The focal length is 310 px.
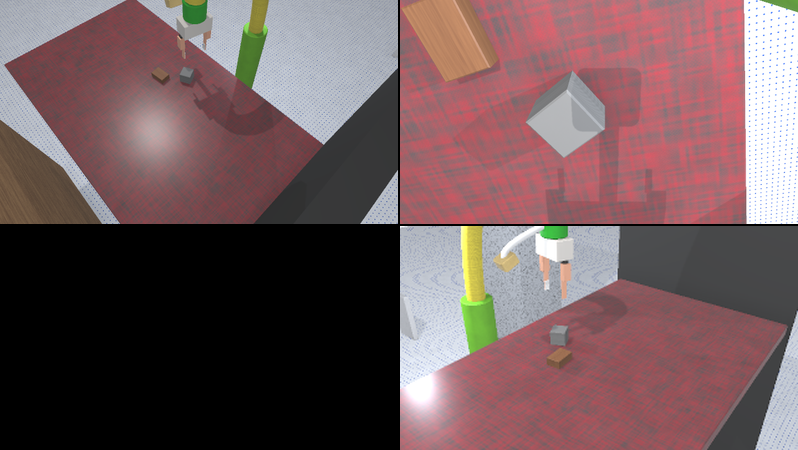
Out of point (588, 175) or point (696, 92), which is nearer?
point (696, 92)

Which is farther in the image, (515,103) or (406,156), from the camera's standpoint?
(406,156)

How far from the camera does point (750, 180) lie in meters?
1.239

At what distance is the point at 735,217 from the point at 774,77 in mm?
914

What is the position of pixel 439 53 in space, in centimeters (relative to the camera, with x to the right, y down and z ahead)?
(-9.9, -3.7, 19.3)

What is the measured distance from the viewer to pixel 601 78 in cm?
22.0

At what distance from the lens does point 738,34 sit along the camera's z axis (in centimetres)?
20.3

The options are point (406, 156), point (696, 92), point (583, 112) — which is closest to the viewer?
point (583, 112)

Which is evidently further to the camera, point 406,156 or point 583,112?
point 406,156

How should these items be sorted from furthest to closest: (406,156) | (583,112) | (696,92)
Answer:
(406,156)
(696,92)
(583,112)

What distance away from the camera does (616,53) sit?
21.1 centimetres

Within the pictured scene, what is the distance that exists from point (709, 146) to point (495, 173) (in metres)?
0.177

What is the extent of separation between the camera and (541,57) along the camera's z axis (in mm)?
213

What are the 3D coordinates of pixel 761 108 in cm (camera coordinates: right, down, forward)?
(57.5, -1.2, 109.1)

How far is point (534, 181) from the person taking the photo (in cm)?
26.4

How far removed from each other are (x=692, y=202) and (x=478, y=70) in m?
0.204

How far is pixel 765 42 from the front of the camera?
3.225 feet

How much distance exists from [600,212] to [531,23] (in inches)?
6.85

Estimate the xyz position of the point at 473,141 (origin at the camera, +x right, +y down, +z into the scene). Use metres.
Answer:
(-0.100, 0.023, 0.246)

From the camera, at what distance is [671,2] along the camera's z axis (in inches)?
7.68

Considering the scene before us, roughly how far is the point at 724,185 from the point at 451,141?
0.228 meters

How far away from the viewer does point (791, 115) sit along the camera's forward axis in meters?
1.101

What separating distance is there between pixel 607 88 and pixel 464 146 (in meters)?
0.126
